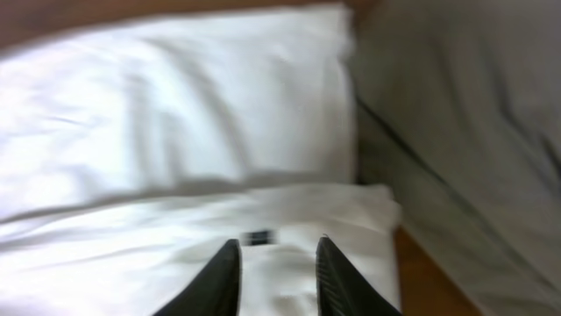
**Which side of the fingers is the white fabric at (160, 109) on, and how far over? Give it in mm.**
left: 90 millimeters

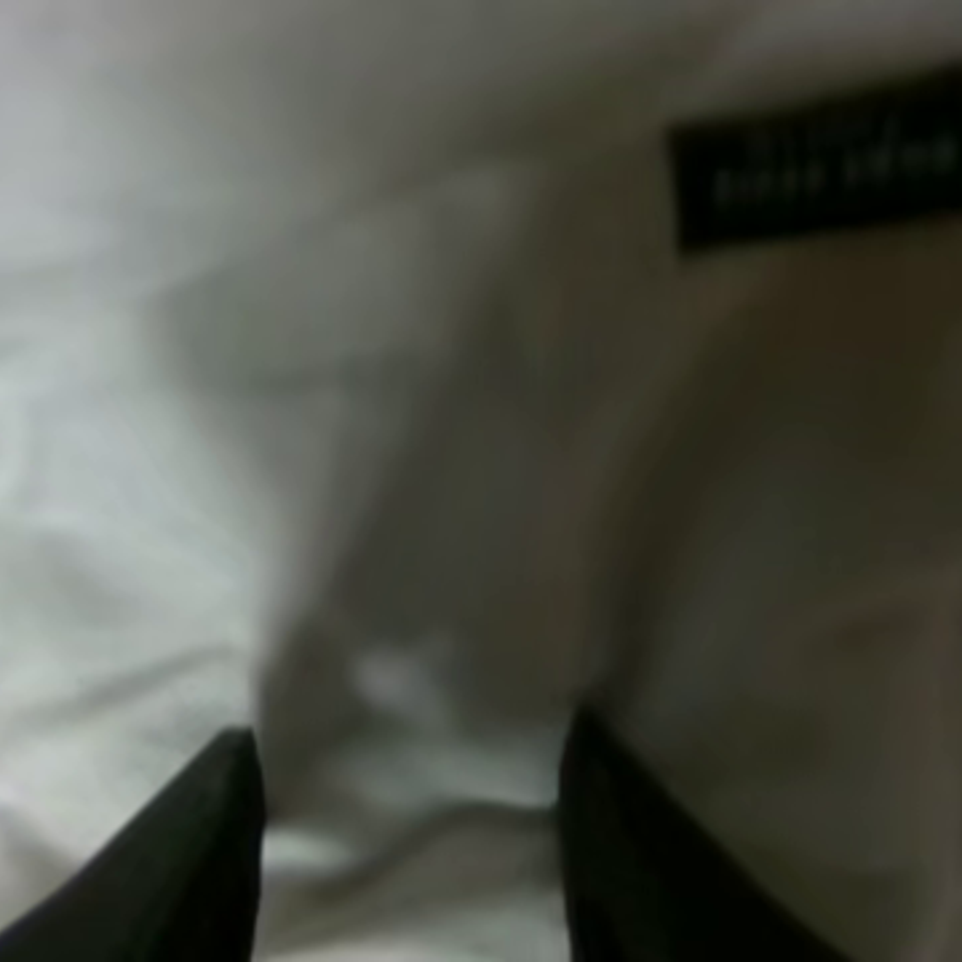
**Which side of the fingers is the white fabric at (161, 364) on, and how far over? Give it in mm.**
left: 28 millimeters

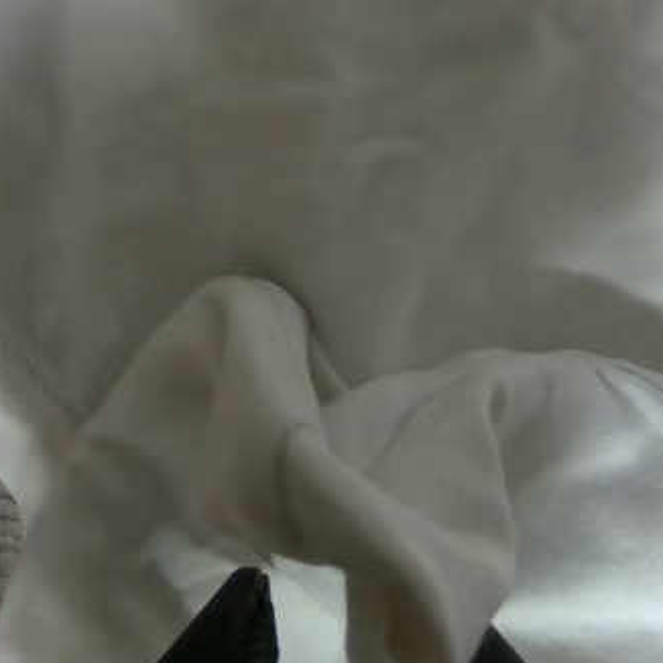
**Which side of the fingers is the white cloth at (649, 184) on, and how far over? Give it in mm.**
right: 51 millimeters

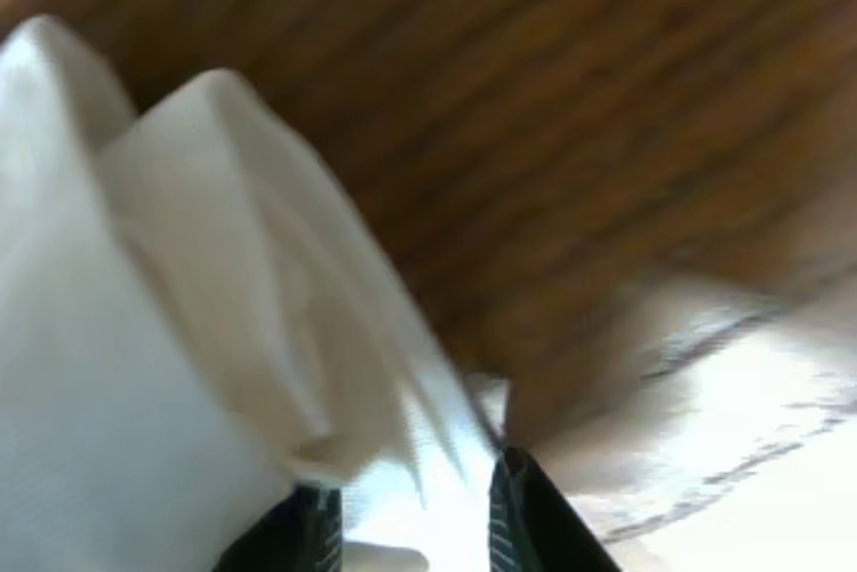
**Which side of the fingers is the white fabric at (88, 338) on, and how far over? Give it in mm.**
left: 29 millimeters

